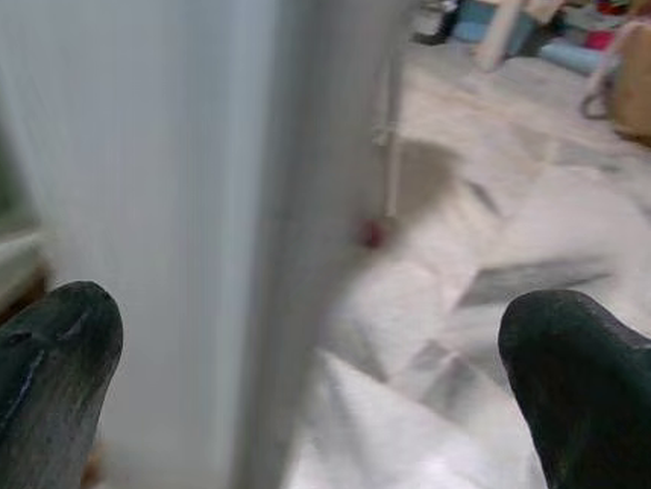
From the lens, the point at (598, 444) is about 8 centimetres away.
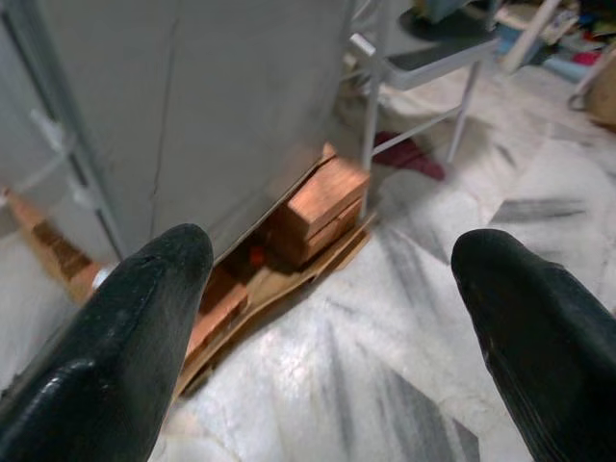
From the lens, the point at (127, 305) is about 6 centimetres away.
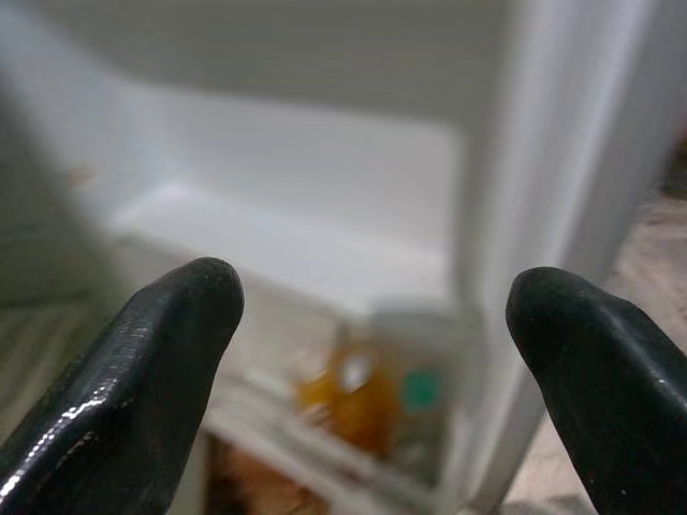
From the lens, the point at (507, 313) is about 10 centimetres away.
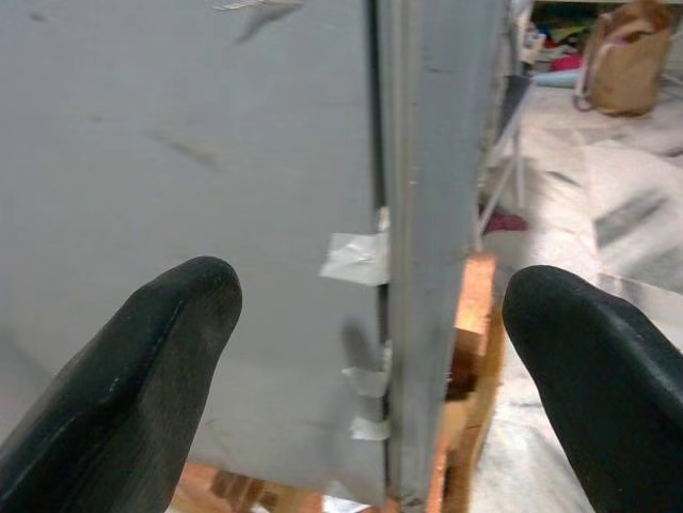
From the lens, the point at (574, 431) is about 8 centimetres away.
